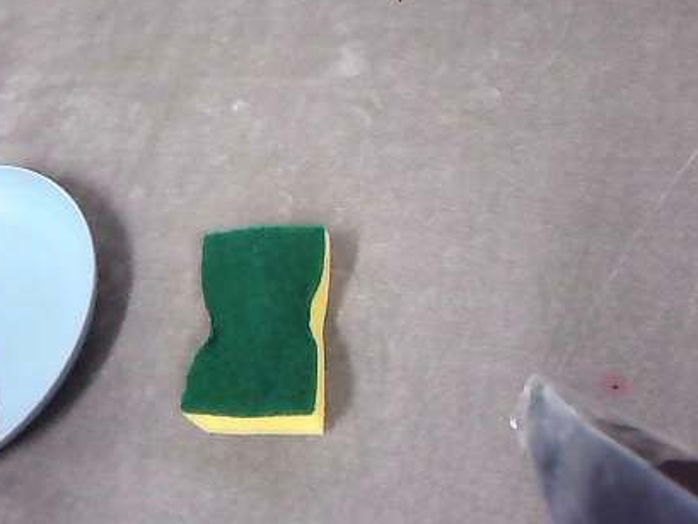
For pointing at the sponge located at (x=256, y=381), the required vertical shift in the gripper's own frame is down.
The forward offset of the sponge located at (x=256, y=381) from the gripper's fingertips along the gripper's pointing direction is 19.8 cm.
